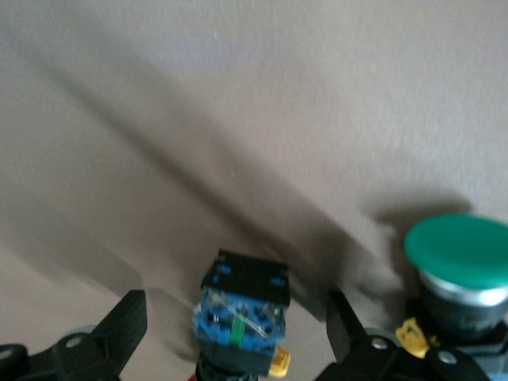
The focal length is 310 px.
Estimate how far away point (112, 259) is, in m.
0.145
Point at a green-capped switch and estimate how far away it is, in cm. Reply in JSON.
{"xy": [460, 254], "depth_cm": 10.2}
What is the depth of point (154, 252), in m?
0.141
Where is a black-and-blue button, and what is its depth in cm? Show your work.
Pixel: (242, 313)
Edge pixels: (193, 314), (284, 316)
Span in pixels = √((284 − 193)² + (316 − 314)²) = 91 px
Physical span ≈ 3.5 cm
Depth = focal length × physical span / span in pixels = 310 × 3.5 / 91 = 11.9 cm
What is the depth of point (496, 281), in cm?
9.4
